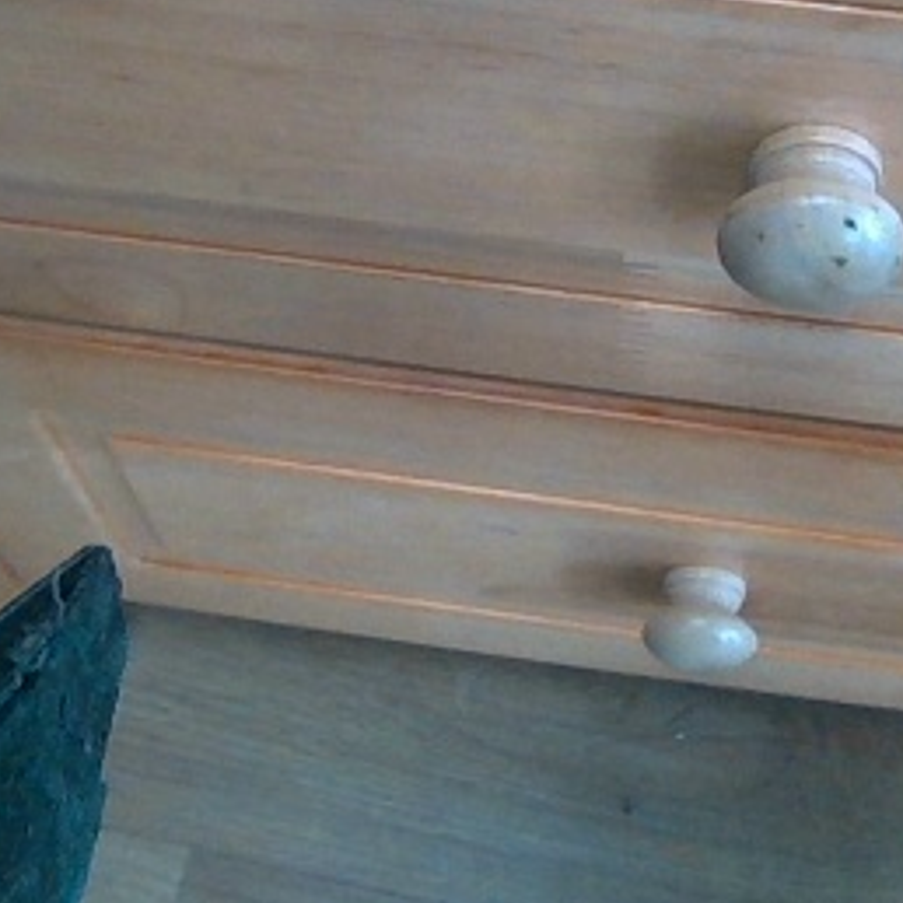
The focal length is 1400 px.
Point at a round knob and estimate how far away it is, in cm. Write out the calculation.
Position in the image: (813, 239)
Edge pixels: (812, 127), (812, 309)
Span in the image = 309 - 127 = 182 px
Real span ≈ 2.4 cm
Distance = focal length × real span / span in the image = 1400 × 2.4 / 182 = 18.5 cm
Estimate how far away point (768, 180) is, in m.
0.188
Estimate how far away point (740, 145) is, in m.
0.193
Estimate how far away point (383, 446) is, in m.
0.286
